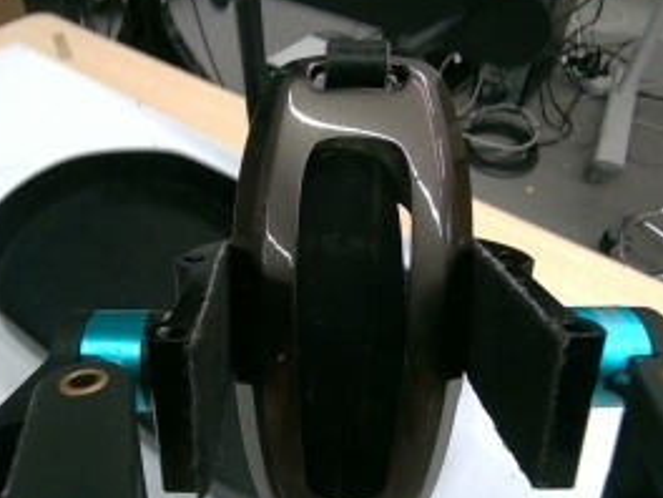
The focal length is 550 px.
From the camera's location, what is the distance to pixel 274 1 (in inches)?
88.74

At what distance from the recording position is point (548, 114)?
1.77 metres

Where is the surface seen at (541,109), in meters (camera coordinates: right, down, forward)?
(0.659, -0.439, 1.789)

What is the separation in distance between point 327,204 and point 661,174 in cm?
175.9

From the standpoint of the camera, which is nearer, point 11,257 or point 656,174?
point 11,257

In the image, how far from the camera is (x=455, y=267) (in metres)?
0.09

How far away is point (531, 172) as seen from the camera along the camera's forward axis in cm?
156.7

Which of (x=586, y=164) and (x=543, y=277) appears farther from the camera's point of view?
(x=586, y=164)

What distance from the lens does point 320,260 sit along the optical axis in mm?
85

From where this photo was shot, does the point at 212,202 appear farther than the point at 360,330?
Yes

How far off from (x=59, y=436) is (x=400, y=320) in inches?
2.01

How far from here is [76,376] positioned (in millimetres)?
63

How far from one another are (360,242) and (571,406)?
0.04 metres

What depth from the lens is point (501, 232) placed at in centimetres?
40.0

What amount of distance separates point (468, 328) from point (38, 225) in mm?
341

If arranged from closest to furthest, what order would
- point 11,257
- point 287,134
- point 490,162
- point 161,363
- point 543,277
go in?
point 161,363 < point 287,134 < point 11,257 < point 543,277 < point 490,162

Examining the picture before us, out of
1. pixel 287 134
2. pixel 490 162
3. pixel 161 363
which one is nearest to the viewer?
pixel 161 363

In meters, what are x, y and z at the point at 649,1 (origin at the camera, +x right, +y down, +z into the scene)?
(1.339, -1.045, 2.432)

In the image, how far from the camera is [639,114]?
1794mm

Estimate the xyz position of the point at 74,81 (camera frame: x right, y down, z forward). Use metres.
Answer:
(-0.235, -0.153, 0.485)

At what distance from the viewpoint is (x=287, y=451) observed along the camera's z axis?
88mm

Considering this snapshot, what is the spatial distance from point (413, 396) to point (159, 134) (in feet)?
1.29

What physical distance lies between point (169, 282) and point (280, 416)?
0.25m
